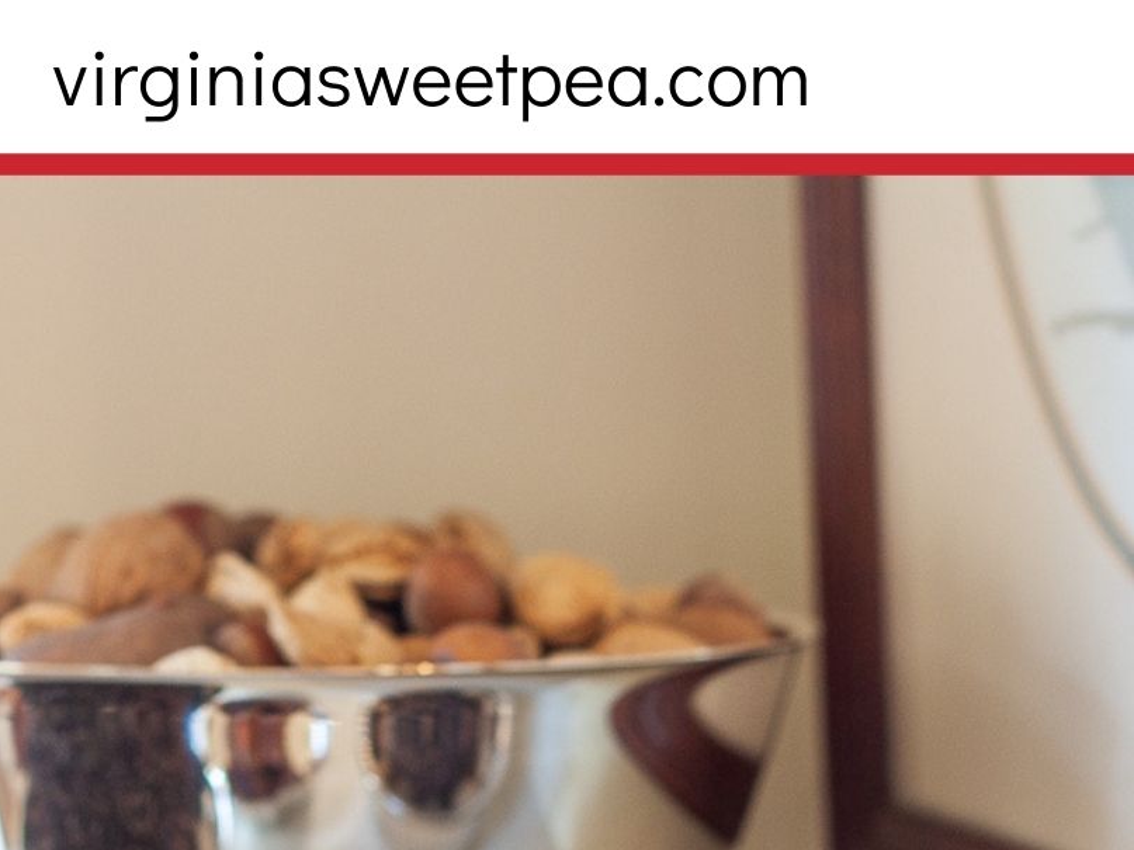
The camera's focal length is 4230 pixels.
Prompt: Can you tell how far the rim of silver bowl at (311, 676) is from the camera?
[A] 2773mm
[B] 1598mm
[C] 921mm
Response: C

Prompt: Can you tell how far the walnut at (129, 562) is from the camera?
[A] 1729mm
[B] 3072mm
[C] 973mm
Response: C

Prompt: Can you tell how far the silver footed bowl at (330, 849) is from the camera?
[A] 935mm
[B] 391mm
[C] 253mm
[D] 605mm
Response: A

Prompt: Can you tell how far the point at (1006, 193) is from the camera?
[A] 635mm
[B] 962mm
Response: B

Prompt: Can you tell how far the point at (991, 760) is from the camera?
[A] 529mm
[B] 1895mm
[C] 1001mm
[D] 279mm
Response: C

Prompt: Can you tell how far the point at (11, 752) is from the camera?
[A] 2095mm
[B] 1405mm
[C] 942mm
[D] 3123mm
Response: C

